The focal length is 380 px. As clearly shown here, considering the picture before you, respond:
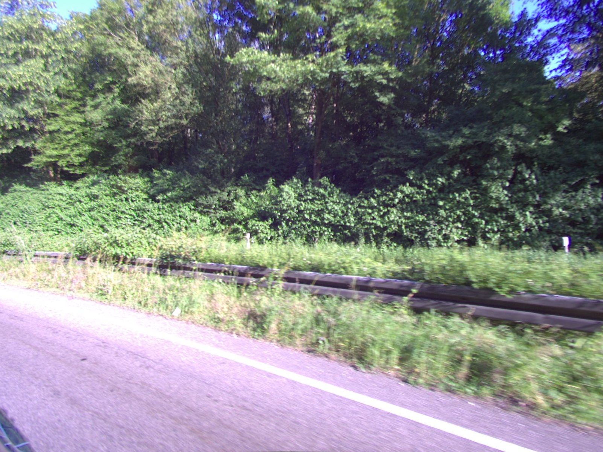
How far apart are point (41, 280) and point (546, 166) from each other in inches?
603

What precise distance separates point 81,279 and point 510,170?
1425 cm

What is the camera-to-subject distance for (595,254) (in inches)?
471

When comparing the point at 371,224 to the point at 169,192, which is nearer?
the point at 371,224

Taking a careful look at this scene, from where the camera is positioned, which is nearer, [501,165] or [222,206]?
[501,165]

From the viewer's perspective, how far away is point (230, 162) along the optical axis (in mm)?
23293

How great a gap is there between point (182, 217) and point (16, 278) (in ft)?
47.7

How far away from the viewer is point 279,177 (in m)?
24.7

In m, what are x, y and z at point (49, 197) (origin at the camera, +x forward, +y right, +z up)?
(31.71, -21.70, 2.34)

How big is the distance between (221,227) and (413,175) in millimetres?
12052

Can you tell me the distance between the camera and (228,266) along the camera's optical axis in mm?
6388

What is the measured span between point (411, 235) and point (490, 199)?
3069 millimetres

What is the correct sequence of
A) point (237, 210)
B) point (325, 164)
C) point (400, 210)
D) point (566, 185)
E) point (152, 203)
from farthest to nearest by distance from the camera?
1. point (152, 203)
2. point (325, 164)
3. point (237, 210)
4. point (400, 210)
5. point (566, 185)

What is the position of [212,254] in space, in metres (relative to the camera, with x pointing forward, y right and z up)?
(6.95, -1.66, -0.52)

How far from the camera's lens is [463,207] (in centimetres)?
1415

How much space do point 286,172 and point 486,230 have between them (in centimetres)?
1449

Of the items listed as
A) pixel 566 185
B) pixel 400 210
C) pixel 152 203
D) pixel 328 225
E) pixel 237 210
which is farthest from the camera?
pixel 152 203

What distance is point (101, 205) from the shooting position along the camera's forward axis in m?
28.2

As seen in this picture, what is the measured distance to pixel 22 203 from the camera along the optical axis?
33124mm

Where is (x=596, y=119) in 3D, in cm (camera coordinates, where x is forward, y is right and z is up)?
(1315, 1007, 353)

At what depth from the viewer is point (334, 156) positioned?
20957mm

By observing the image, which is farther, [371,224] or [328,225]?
[328,225]

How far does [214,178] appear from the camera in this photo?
25.4m
